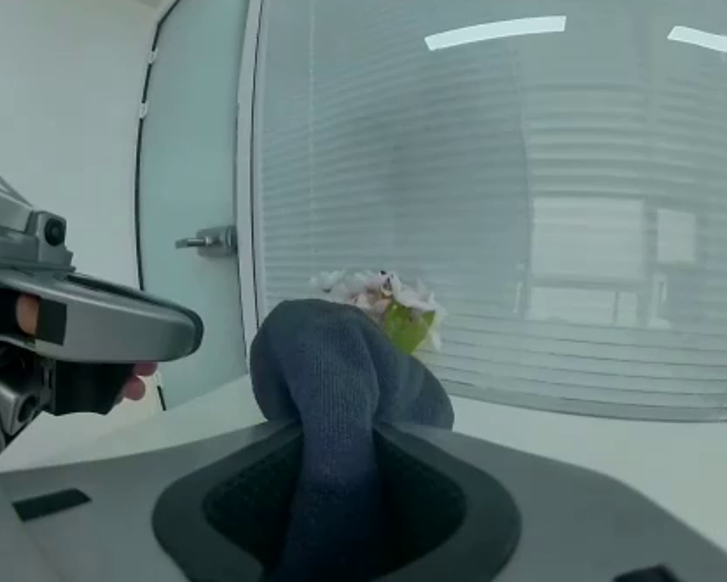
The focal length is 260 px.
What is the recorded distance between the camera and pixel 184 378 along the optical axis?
0.897 meters

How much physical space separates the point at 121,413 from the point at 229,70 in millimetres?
1603

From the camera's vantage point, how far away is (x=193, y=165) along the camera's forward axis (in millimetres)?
666

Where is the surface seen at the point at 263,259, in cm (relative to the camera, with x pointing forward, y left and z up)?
(57.0, 22.8, 7.2)

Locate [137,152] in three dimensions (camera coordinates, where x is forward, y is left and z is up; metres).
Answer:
(0.916, 1.078, 0.671)

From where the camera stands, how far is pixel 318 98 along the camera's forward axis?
44.5 centimetres

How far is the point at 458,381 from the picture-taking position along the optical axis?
39.6 centimetres

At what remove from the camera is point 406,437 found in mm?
87

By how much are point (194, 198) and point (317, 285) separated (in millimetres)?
610

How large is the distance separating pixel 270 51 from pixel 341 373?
0.754 m

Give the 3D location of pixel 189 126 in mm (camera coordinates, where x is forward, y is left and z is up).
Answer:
(664, 556, 538)

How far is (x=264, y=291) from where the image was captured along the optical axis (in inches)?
22.84

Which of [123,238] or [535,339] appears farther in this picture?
[123,238]

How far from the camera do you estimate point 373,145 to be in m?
0.412

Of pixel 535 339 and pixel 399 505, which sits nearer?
pixel 399 505

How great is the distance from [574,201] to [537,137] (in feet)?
0.324

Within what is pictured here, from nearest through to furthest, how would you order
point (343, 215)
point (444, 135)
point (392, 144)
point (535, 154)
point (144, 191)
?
1. point (535, 154)
2. point (444, 135)
3. point (392, 144)
4. point (343, 215)
5. point (144, 191)

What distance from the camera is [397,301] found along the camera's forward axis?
31.5cm

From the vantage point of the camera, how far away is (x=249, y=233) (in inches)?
21.88

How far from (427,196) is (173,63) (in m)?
1.214

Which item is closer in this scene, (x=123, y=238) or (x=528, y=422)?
(x=528, y=422)

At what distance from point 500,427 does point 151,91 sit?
1.711 metres

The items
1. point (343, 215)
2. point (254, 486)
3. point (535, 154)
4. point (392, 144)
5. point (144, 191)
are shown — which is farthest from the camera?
point (144, 191)
